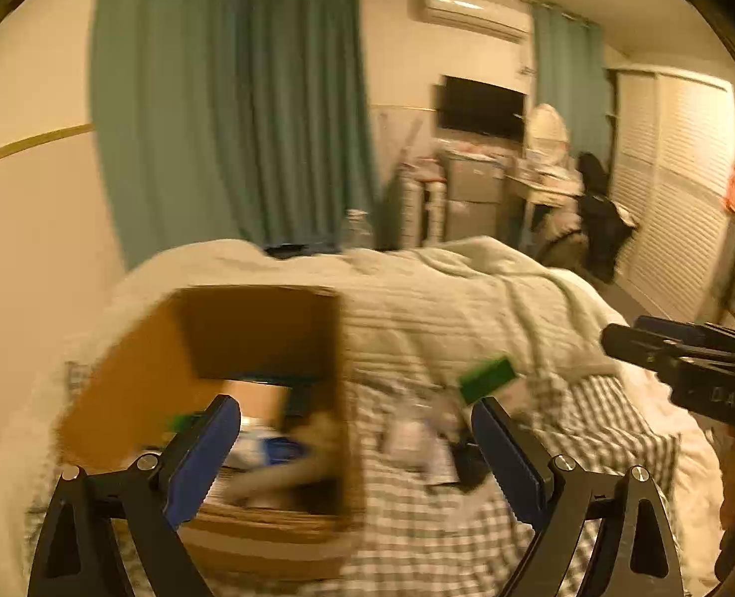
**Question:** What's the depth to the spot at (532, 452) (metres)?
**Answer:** around 0.070 metres

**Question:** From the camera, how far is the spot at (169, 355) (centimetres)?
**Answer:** around 31.1 centimetres

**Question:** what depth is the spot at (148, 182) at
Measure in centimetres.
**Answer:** around 83.2 centimetres

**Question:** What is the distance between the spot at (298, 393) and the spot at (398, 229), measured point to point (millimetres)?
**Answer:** around 1832 millimetres

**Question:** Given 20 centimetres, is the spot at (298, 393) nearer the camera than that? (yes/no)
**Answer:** no

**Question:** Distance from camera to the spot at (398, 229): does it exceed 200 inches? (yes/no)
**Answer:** no

